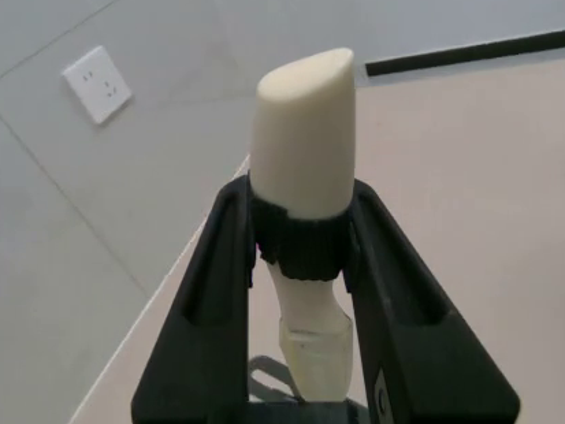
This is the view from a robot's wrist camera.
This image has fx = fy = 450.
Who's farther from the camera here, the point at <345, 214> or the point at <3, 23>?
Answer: point at <3, 23>
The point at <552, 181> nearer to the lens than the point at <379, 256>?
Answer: no
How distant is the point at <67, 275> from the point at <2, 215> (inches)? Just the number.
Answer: 4.9
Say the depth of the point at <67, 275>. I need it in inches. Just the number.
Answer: 24.7
